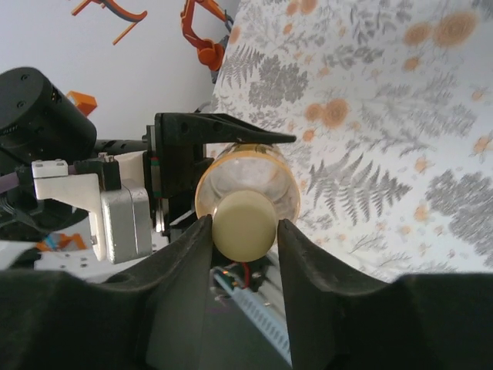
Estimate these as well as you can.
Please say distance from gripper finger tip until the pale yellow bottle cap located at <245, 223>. 0.2in.
